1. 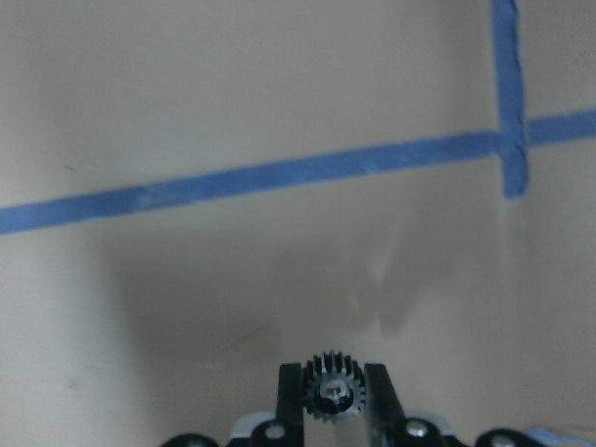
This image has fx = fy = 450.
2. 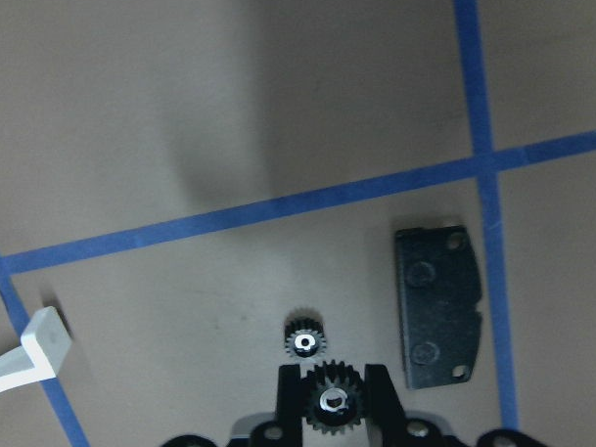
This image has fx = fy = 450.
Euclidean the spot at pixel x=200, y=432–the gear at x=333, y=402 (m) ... 0.136
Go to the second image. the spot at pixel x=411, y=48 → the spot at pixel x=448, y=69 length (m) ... 0.020
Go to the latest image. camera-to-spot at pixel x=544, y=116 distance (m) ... 0.211
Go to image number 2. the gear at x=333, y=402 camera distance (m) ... 0.152
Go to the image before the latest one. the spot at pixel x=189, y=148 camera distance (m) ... 0.169
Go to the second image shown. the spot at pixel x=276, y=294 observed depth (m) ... 0.231
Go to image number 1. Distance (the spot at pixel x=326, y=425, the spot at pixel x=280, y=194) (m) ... 0.086
